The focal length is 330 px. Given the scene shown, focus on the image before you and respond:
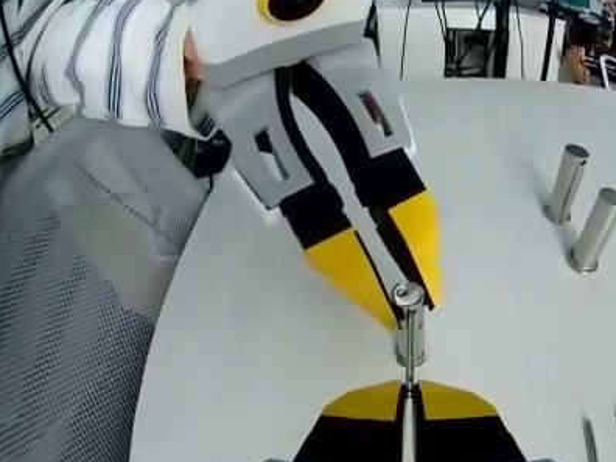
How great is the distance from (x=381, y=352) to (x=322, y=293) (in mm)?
59

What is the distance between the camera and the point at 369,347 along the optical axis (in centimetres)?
18.0

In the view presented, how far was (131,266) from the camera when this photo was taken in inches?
10.80

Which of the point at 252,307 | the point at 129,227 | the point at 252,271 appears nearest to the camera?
the point at 252,307

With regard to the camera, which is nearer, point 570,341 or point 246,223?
point 570,341

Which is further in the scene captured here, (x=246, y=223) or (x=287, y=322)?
(x=246, y=223)

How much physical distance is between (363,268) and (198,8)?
0.395 ft

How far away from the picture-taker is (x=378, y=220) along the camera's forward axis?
13.6 centimetres

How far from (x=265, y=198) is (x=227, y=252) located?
0.151 metres

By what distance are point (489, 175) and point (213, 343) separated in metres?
0.271

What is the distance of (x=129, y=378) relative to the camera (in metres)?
0.225

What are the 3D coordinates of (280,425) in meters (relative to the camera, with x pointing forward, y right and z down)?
(0.158, -0.021, 0.104)

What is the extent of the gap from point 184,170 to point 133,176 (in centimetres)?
6.1

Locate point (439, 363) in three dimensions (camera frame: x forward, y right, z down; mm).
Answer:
(161, 70, 74)

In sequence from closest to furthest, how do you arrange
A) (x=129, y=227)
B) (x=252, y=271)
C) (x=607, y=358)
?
(x=607, y=358), (x=252, y=271), (x=129, y=227)

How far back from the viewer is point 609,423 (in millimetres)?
97

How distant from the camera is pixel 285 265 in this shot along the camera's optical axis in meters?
0.244

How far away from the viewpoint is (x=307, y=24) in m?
0.113

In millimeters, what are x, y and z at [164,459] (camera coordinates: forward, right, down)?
(152, -99, 133)

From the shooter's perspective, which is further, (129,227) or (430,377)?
(129,227)

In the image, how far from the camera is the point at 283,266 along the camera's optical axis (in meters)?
0.243

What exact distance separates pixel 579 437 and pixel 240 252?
0.266m

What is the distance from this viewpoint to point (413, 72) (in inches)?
71.73
